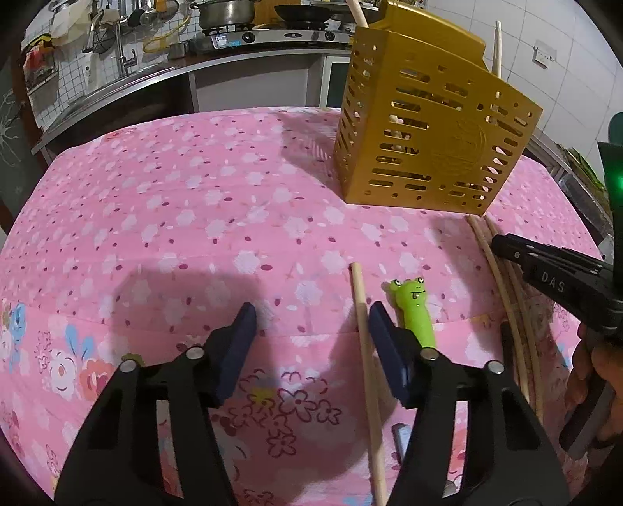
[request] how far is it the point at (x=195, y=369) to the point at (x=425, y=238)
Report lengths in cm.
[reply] 16.9 centimetres
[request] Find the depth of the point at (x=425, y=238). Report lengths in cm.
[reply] Its depth is about 16.9 centimetres.
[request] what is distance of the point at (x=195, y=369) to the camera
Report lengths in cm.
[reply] 6.6 centimetres.
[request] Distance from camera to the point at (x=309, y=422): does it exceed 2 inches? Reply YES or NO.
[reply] YES
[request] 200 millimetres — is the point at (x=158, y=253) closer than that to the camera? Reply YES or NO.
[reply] YES
